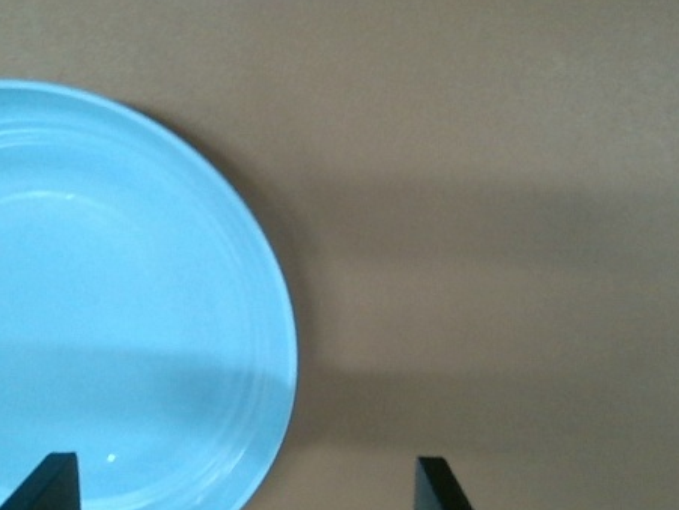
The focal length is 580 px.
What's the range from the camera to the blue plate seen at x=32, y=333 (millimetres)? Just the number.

221

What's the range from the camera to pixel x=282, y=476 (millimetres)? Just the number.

249

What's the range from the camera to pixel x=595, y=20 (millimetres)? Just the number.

220

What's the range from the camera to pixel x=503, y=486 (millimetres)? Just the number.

256

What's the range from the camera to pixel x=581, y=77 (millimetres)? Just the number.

224

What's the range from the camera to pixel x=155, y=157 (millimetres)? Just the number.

203

